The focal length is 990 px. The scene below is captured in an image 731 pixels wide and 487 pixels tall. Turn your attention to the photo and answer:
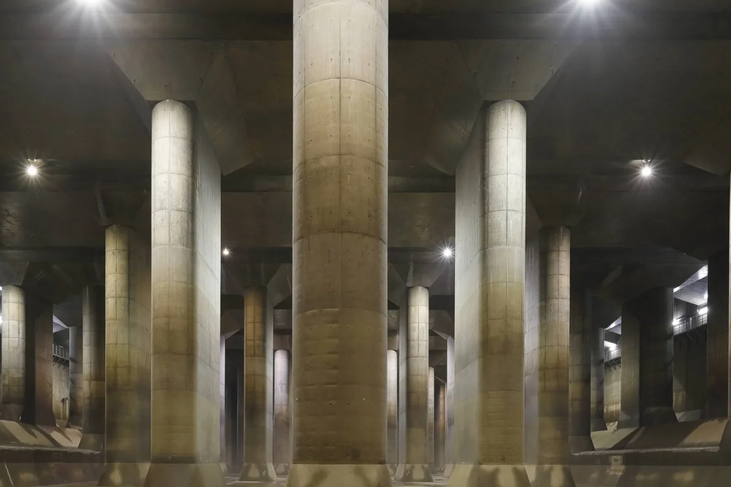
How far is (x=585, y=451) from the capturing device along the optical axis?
44616 mm

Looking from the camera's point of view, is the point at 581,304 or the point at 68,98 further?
the point at 581,304

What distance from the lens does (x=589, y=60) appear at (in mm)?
23846

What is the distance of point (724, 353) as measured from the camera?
39394mm

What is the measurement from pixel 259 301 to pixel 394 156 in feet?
63.9

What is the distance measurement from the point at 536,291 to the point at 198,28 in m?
20.1

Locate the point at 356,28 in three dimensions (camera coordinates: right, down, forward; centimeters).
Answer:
(-10, -247, 1121)

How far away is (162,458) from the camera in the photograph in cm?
2305

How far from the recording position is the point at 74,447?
152 feet

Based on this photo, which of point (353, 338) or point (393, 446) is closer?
point (353, 338)

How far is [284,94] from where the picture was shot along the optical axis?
25.2m

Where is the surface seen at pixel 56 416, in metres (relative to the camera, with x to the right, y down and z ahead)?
(-19.76, 11.01, 63.45)

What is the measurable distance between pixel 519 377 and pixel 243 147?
10.6 m

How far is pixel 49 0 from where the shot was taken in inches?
791

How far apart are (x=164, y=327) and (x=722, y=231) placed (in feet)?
78.6

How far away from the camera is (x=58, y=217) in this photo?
37375 mm

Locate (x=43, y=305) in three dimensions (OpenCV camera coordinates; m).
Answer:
(-16.97, 3.24, 51.83)

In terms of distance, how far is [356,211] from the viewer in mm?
11149

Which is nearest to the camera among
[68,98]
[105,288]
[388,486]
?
[388,486]

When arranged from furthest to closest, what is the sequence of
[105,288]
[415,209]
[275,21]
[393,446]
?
[393,446] > [105,288] > [415,209] > [275,21]

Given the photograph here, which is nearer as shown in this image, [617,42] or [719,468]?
[617,42]

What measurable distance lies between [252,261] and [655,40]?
87.2ft

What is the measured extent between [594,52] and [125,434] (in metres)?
20.8
